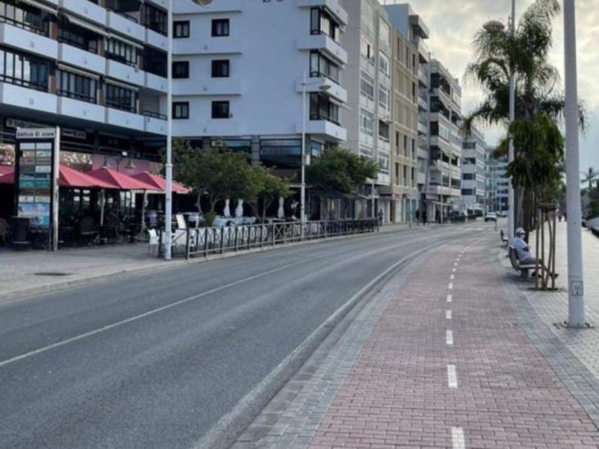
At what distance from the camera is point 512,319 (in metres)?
12.2

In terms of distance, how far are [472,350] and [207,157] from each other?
2582 cm

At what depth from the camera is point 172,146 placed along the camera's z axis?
43065 mm

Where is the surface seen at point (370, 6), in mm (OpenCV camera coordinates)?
(7245, -22299, 74766)

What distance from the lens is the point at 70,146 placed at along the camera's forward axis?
50.9 meters

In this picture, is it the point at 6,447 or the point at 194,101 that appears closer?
the point at 6,447

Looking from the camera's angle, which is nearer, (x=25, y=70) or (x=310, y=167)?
(x=25, y=70)

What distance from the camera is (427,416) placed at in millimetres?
6389

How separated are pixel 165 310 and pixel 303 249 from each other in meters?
20.2

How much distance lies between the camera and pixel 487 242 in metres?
42.3

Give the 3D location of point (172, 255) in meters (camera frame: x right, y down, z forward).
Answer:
(-4.56, 1.13, 26.45)

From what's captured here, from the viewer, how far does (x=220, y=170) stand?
33.6 m

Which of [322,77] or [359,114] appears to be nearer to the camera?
[322,77]

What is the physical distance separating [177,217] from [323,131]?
2764 cm

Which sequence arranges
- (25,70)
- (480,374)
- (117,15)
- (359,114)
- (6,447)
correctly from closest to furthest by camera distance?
(6,447)
(480,374)
(25,70)
(117,15)
(359,114)

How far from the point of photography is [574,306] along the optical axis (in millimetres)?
11174

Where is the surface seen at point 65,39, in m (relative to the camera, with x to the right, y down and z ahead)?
(-15.45, -12.23, 48.70)

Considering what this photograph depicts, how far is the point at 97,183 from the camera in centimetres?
2961

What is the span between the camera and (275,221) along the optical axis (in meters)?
38.9

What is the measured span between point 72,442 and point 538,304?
10.5 metres

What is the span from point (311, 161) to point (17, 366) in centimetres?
4714

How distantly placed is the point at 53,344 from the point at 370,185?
64654mm

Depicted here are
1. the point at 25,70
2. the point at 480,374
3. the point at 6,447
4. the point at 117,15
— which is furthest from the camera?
the point at 117,15
